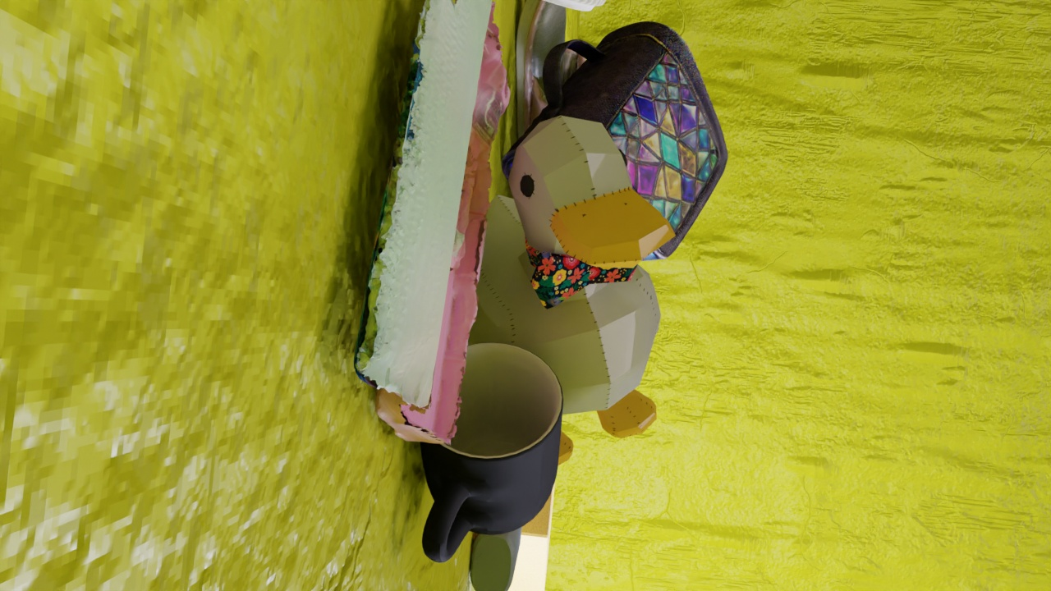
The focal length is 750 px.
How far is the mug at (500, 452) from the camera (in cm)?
45.1
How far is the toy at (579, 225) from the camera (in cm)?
52.5
